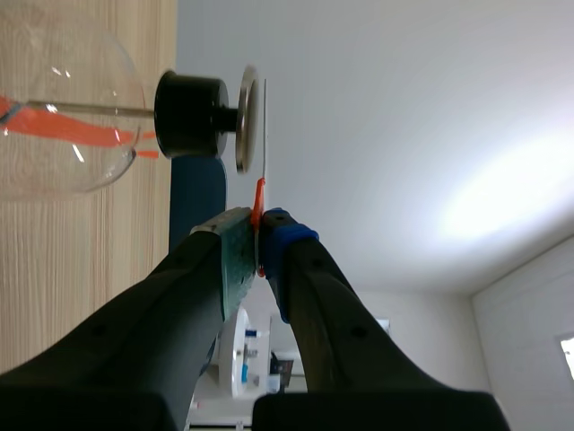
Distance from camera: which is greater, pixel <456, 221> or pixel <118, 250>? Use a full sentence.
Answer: When pixel <456, 221> and pixel <118, 250> are compared by camera distance, the farther is pixel <456, 221>.
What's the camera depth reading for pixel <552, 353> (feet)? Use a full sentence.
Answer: From where the picture was taken, pixel <552, 353> is about 6.6 feet away.
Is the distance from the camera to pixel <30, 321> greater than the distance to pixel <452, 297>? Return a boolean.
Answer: False
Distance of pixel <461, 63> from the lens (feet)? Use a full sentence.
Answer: Measured from the camera, pixel <461, 63> is 3.7 feet away.
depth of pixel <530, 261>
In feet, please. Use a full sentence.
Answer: From where the picture was taken, pixel <530, 261> is about 7.4 feet away.
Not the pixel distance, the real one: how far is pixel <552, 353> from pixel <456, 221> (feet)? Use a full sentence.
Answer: From pixel <552, 353> to pixel <456, 221> it is 3.3 feet.
